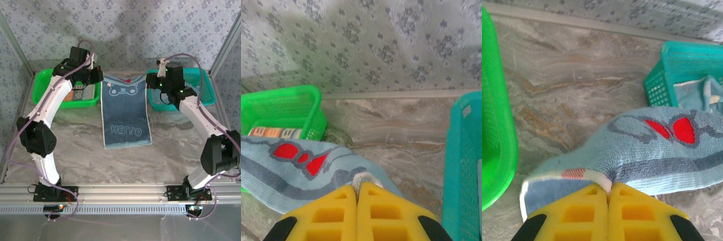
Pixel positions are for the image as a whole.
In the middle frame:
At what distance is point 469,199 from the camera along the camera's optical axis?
0.25m

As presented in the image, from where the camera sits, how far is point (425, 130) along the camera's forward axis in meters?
0.40

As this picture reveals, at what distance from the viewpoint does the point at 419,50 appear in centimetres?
39.0

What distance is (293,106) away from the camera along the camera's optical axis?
21.13 inches

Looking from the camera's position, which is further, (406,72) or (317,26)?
(406,72)

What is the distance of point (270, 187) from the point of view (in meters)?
0.15

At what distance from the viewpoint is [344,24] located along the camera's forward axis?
390mm

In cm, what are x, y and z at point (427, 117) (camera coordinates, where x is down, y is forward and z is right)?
(-0.6, 41.1, 13.7)

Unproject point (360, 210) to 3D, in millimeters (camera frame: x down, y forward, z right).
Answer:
(31, 68, 0)

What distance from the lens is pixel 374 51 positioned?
42.6cm

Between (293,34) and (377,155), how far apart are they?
0.34 metres

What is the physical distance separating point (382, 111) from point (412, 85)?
98mm

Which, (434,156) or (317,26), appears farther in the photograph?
(317,26)

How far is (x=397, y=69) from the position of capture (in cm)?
44.8

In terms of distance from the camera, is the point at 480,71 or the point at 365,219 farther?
the point at 480,71

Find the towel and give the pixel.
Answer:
(284,160)

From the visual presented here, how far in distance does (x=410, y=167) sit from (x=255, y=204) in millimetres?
374

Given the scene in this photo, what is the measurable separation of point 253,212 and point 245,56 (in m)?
0.44
